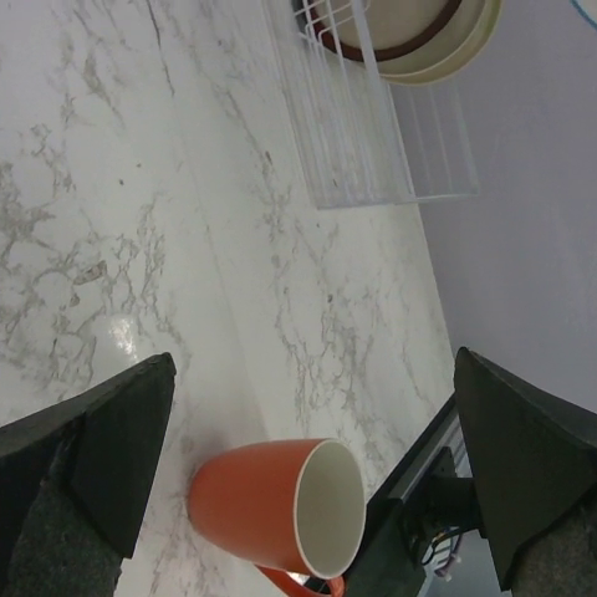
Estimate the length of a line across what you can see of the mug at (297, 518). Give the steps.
Actual size: about 12.0 cm
Edges: (189, 518), (365, 518)
Apparent size = 365 - 189 = 176 px
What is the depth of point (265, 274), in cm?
45.1
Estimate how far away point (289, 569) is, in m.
0.290
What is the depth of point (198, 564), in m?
0.336
